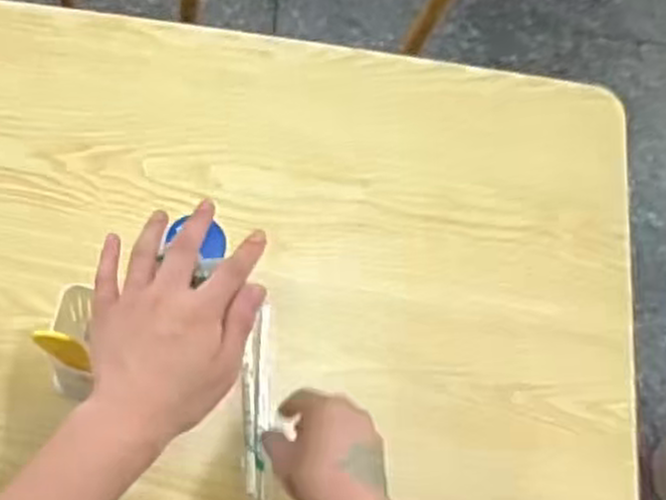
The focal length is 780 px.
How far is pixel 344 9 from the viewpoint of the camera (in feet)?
5.894

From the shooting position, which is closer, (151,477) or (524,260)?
(151,477)

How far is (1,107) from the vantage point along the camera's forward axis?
2.576 feet

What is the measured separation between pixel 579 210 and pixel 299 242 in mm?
301

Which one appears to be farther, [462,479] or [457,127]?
[457,127]

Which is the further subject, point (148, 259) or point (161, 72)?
point (161, 72)

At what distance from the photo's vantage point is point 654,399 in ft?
5.558

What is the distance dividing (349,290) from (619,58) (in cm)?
124.4

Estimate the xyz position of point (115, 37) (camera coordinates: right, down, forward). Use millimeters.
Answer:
(-236, -231, 846)

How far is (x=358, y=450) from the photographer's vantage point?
57.7 centimetres

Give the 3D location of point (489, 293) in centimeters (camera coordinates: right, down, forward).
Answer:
(14.9, 4.7, 85.5)

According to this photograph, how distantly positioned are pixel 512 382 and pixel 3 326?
0.503 meters

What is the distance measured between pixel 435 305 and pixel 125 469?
1.458ft

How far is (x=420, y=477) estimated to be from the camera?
0.787 metres

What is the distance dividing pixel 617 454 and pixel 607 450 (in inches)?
0.42

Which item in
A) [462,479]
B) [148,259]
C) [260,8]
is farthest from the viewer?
[260,8]

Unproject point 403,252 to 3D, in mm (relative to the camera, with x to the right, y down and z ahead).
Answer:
(65, 5, 849)

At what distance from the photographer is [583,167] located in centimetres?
94.0

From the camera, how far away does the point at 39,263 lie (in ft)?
2.453

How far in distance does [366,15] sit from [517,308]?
1.103m

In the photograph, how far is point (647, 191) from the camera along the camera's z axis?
1.829 meters

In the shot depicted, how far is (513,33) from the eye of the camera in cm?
185.8

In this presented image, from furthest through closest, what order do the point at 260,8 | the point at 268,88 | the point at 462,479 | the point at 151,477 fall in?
the point at 260,8 → the point at 268,88 → the point at 462,479 → the point at 151,477
